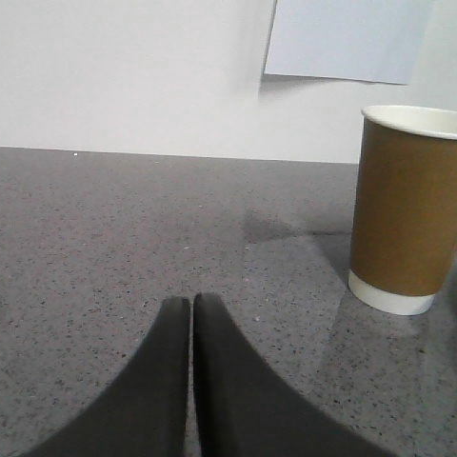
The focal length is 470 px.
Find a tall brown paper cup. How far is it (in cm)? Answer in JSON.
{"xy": [420, 204], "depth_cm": 29.0}
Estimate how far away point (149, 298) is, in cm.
30.8
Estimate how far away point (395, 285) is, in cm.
32.3
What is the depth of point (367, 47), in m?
0.598
